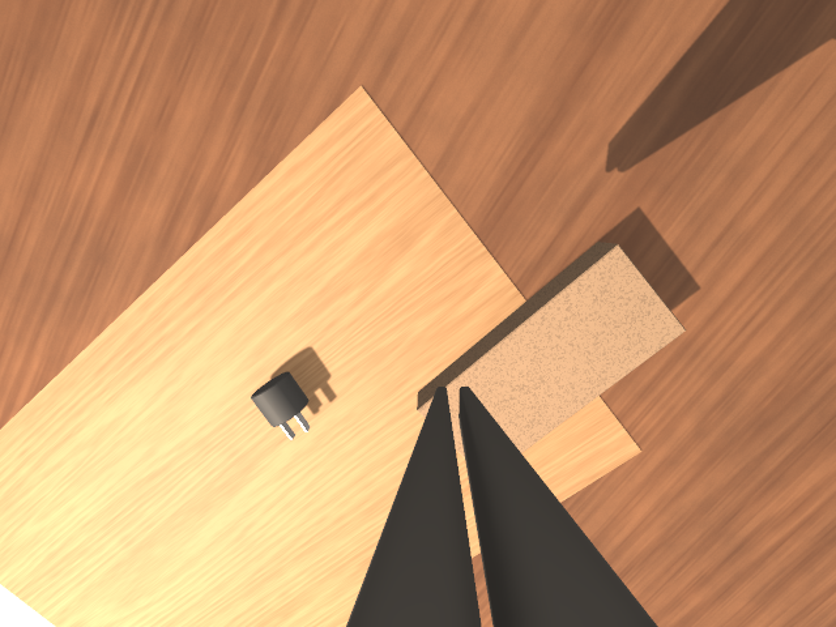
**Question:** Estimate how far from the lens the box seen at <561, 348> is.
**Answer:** roughly 0.233 m

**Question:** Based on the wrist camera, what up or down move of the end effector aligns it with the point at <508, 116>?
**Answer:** 0.123 m up

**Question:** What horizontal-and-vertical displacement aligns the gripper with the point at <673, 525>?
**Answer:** 0.189 m right / 0.174 m down

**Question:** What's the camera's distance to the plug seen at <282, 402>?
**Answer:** roughly 0.248 m

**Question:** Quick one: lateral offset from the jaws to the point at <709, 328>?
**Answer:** 0.188 m right

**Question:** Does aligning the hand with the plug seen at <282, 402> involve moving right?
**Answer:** no

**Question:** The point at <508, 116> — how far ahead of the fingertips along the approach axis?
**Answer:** roughly 0.133 m

